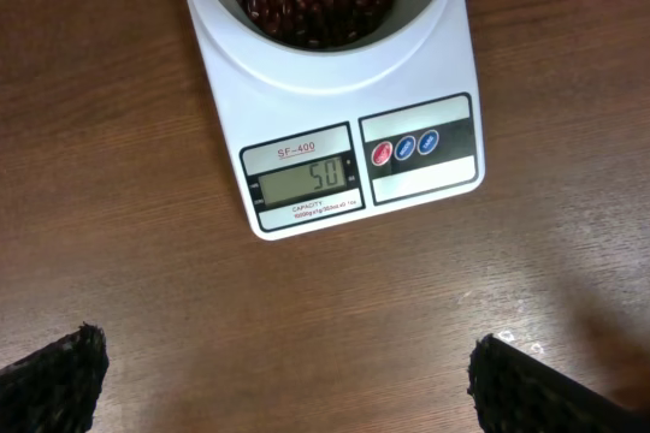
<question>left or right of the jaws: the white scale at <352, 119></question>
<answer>right</answer>
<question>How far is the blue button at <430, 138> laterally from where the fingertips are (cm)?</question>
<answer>right by 8.3</answer>
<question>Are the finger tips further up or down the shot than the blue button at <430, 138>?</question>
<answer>Down.</answer>
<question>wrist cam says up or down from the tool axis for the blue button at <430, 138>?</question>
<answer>up</answer>
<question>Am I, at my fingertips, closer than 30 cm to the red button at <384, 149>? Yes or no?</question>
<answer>Yes.</answer>
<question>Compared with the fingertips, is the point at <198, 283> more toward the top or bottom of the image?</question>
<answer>Top.</answer>
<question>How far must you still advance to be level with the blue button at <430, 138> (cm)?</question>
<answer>16.4</answer>
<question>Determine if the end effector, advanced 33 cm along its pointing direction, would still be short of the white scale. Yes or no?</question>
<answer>No.</answer>
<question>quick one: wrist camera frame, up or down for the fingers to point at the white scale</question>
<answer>up</answer>
